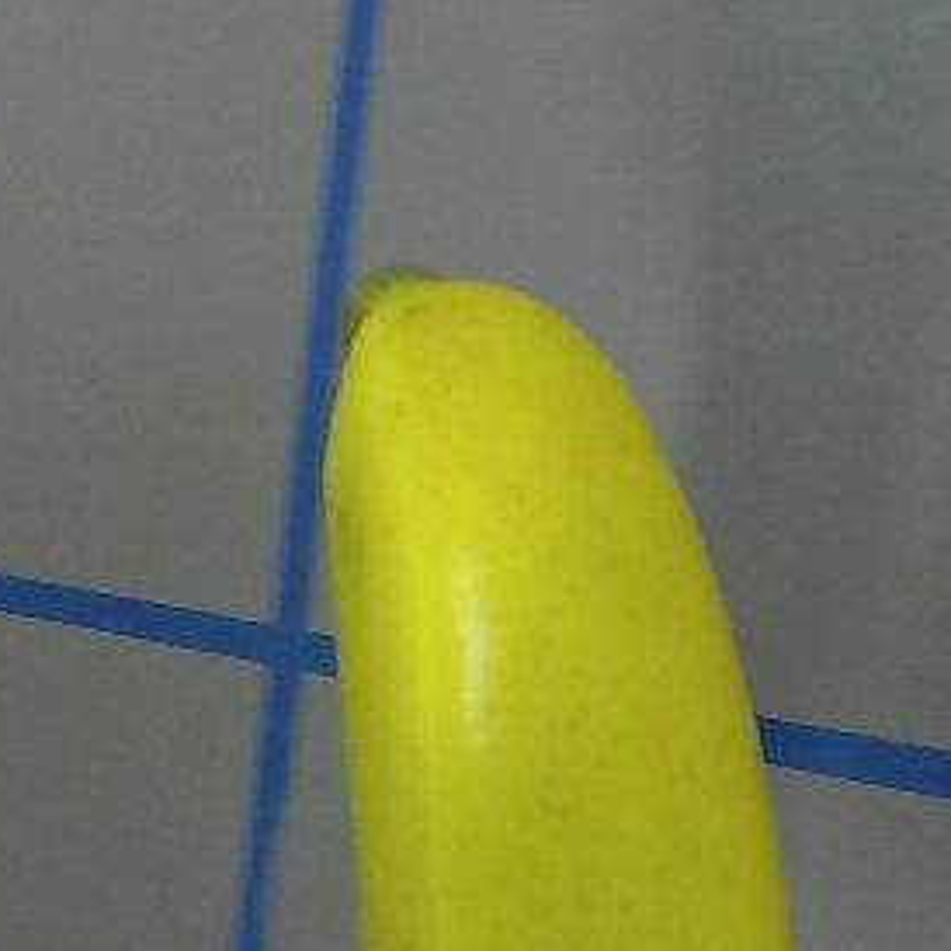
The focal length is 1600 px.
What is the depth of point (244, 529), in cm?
40.9
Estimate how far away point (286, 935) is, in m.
0.39
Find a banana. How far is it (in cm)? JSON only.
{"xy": [570, 859], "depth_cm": 14.3}
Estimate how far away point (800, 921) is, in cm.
34.4
